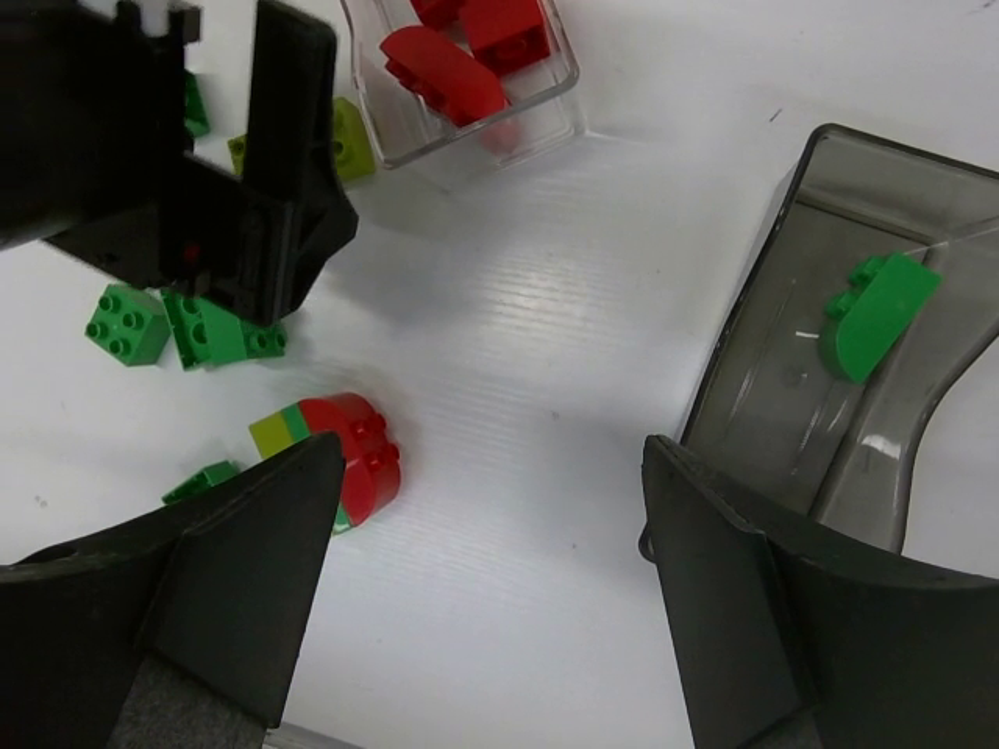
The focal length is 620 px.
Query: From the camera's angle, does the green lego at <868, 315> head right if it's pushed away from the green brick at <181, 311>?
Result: yes
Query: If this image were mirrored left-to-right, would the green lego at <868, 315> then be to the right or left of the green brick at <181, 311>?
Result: left
